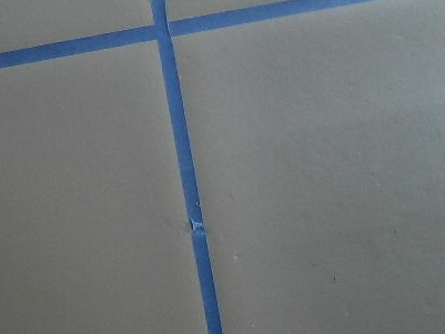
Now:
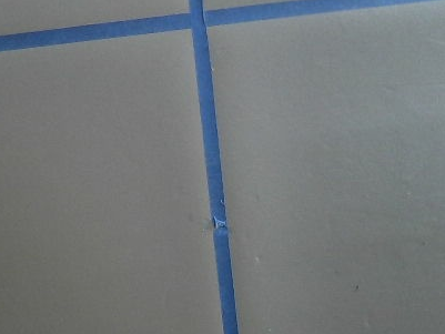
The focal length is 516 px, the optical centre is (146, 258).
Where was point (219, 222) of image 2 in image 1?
[196, 224]
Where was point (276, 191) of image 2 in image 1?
[249, 190]
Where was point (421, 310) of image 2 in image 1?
[398, 296]
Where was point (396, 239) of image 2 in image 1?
[369, 229]
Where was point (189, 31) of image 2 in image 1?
[154, 42]
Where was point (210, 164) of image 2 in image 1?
[183, 169]
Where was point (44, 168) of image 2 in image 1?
[24, 182]
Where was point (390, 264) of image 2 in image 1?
[364, 254]
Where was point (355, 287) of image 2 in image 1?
[333, 279]
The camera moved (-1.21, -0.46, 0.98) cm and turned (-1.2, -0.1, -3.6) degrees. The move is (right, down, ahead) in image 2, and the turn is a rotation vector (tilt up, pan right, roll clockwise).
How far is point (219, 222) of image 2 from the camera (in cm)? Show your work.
Same point in image 1: (196, 224)
Lens distortion: small
Without the rotation = (196, 224) rotated by (1.2, 0.1, 3.6) degrees = (199, 216)
Shift in x = 199 − 219 = -20 px
Pixels from centre = 199 − 146 = 53 px
Depth = (focal length × move right − pixels from centre × move ahead) / shift = (516 × (-1.21) − 53 × 0.98) / (-20) = (-624.36 − 51.94) / (-20) = -676.3 / (-20) = 33.8 cm
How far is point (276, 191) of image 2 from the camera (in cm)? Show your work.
Same point in image 1: (249, 190)
Lens distortion: small
Without the rotation = (249, 190) rotated by (1.2, 0.1, 3.6) degrees = (255, 186)
Shift in x = 255 − 276 = -21 px
Pixels from centre = 255 − 146 = 109 px
Depth = (focal length × move right − pixels from centre × move ahead) / shift = (516 × (-1.21) − 109 × 0.98) / (-21) = (-624.36 − 106.82) / (-21) = -731.18 / (-21) = 34.8 cm
